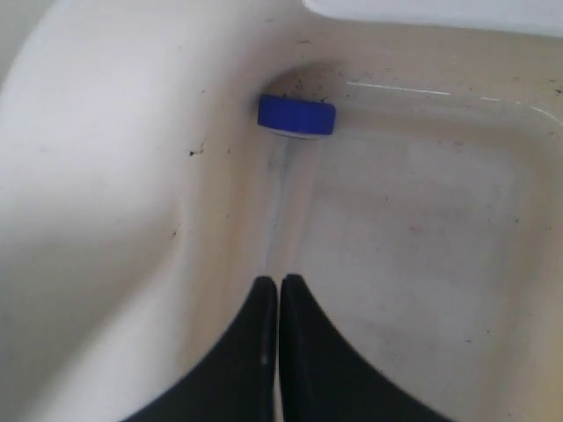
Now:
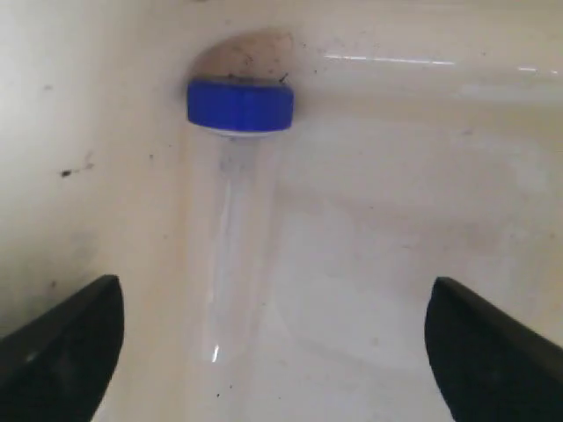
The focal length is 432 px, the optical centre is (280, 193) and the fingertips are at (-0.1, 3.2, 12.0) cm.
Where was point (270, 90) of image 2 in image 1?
[320, 105]
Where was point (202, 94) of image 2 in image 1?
[272, 105]
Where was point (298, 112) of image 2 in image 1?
[336, 124]
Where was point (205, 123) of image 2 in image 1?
[272, 126]
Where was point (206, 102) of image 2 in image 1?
[275, 111]
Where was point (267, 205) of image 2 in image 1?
[307, 194]
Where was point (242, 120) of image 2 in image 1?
[300, 124]
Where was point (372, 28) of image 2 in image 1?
[394, 65]
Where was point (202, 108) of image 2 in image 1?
[271, 115]
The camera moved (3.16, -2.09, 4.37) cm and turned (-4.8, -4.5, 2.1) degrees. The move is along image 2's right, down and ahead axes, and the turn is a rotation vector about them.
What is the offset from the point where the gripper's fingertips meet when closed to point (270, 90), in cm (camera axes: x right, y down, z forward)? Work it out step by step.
Match in image 1: (320, 105)
Lens distortion: small
Corrected for the turn = (320, 105) rotated by (4.8, 4.5, -2.1) degrees = (352, 63)
Disparity in x = 352 - 270 = 82 px
Pixels from centre = 352 - 280 = 72 px
Depth = (focal length * move right - pixels from centre * move ahead) / disparity = (432 * 3.16 - 72 * 4.37) / 82 = (1365.12 - 314.64) / 82 = 1050.48 / 82 = 12.8 cm
Right of the camera = (x - centre x) * depth / focal length = (270 - 280) * 12.8 / 432 = -0.3 cm
Down from the camera = (y - centre y) * depth / focal length = (90 - 193) * 12.8 / 432 = -3.1 cm
Offset = (right, down, depth) - fingertips = (-0.3, -3.1, 12.8) - (-0.1, 3.2, 12.0) = (-0.2, -6.3, 0.8) cm
Is that point where the fingertips would close? no
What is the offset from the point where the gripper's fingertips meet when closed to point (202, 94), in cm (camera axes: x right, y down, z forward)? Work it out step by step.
Match in image 1: (272, 105)
Lens distortion: small
Corrected for the turn = (272, 105) rotated by (4.8, 4.5, -2.1) degrees = (302, 66)
Disparity in x = 302 - 202 = 100 px
Pixels from centre = 302 - 280 = 22 px
Depth = (focal length * move right - pixels from centre * move ahead) / disparity = (432 * 3.16 - 22 * 4.37) / 100 = (1365.12 - 96.14) / 100 = 1268.98 / 100 = 12.7 cm
Right of the camera = (x - centre x) * depth / focal length = (202 - 280) * 12.7 / 432 = -2.3 cm
Down from the camera = (y - centre y) * depth / focal length = (94 - 193) * 12.7 / 432 = -2.9 cm
Offset = (right, down, depth) - fingertips = (-2.3, -2.9, 12.7) - (-0.1, 3.2, 12.0) = (-2.2, -6.1, 0.7) cm
Is that point where the fingertips would close? no
